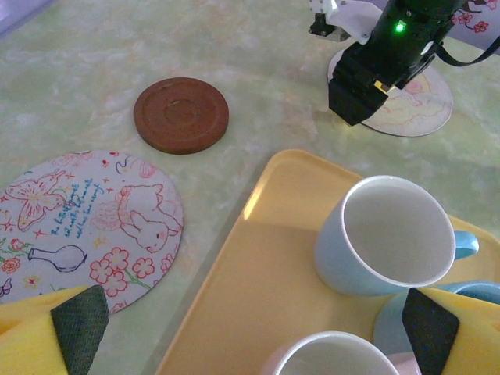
**Question:** Identify which of the printed bunny coaster @ (91, 218) and the blue handle @ (467, 244) is farther from the gripper's fingertips.
**Answer:** printed bunny coaster

**Question:** Tell me: which way should the gripper move sideways to avoid the brown round coaster @ (181, 113), left or right?
**Answer:** right

**Question:** Which is it for the blue handle @ (467, 244) to reach the brown round coaster @ (181, 113): farther from the camera, or closer to it?
**Answer:** farther

**Question:** If the robot picked up the blue handle @ (467, 244), which way would it have to carry it in the image to reach the brown round coaster @ (181, 113), down or up?
**Answer:** up

